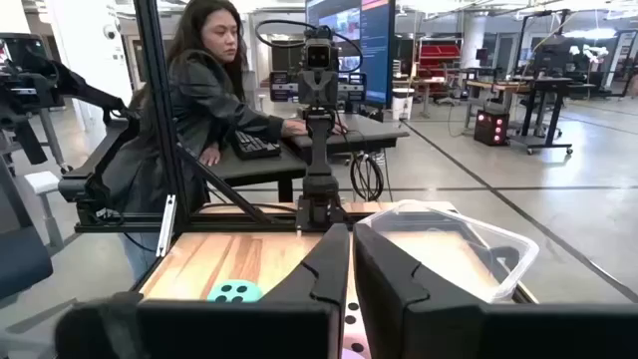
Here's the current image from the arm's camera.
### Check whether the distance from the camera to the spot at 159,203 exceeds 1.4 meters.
Nope.

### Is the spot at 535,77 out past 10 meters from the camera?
Nope.

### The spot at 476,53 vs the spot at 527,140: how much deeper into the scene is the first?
Approx. 1.14 meters.

